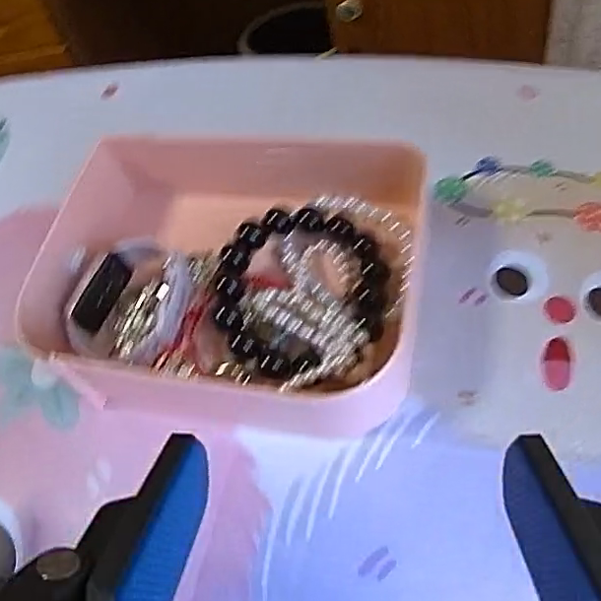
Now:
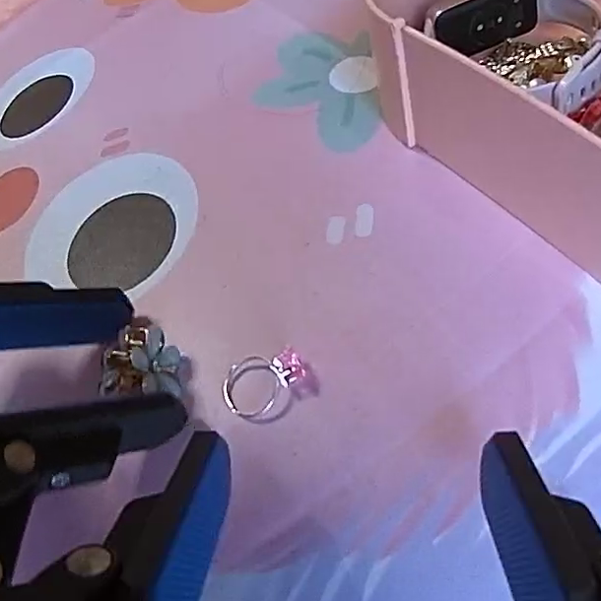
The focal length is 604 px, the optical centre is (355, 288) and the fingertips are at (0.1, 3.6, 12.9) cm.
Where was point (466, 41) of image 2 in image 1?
[98, 313]
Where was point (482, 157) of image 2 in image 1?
[144, 397]
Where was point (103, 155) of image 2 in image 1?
out of view
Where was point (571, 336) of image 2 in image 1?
[247, 469]
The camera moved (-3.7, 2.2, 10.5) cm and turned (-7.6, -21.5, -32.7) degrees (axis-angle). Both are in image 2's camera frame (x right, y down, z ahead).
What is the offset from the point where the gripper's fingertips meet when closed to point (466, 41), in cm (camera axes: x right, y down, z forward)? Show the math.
Same point in image 1: (98, 313)
Lens distortion: too large to triangulate
Depth ≈ 19.3 cm
Right of the camera ≈ 3.8 cm
Down from the camera ≈ -8.5 cm
From the fingertips = (right, down, depth) − fingertips = (3.8, -8.5, 19.3) − (0.1, 3.6, 12.9) = (3.7, -12.1, 6.4) cm
Would the fingertips close on that exact spot? no
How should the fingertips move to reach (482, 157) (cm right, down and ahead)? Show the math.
Same point in image 1: (144, 397)
Lens distortion: too large to triangulate
Depth ≈ 16.3 cm
Right of the camera = (x − centre x) × depth / focal length = (482 − 355) × 16.3 / 604 = 3.4 cm
Down from the camera = (y − centre y) × depth / focal length = (157 − 288) × 16.3 / 604 = -3.5 cm
From the fingertips = (right, down, depth) − fingertips = (3.4, -3.5, 16.3) − (0.1, 3.6, 12.9) = (3.3, -7.1, 3.4) cm
Would the fingertips close on that exact spot? no
